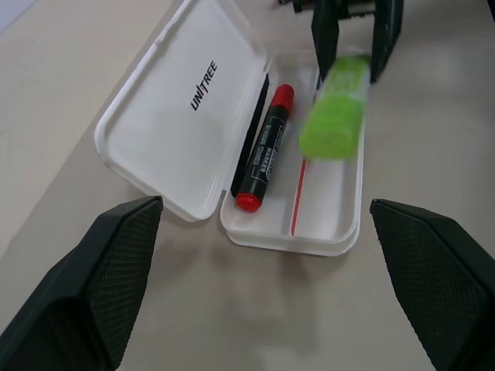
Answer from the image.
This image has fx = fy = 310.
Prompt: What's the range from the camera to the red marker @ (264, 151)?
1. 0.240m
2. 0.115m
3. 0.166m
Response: 1. 0.240m

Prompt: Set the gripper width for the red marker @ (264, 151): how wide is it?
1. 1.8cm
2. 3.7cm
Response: 1. 1.8cm

